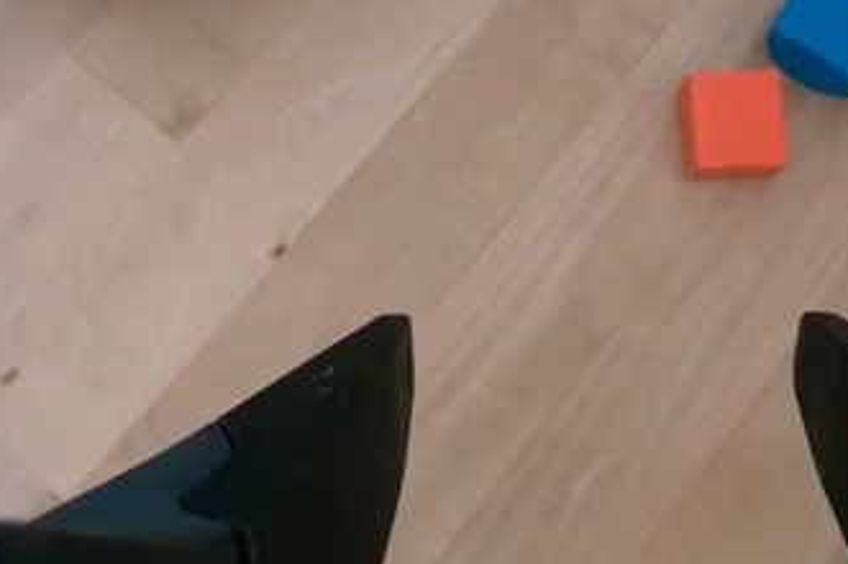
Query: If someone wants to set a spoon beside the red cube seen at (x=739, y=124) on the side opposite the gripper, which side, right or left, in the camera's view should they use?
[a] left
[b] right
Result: [b] right
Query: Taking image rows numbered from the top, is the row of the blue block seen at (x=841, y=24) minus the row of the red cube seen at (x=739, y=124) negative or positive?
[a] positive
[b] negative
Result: [b] negative
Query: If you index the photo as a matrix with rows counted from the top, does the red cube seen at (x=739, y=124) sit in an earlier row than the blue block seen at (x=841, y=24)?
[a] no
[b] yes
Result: [a] no
